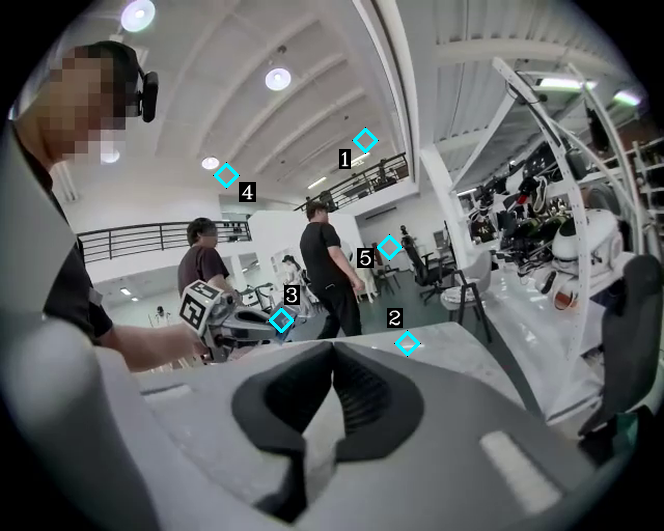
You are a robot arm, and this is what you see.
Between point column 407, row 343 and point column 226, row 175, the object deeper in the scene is point column 226, row 175.
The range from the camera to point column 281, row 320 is 0.3 m.
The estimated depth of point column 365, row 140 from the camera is 6.2 m.
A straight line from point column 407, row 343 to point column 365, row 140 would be 8.4 m long.
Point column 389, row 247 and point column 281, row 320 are 5.6 m apart.
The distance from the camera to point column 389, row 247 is 5.4 m.
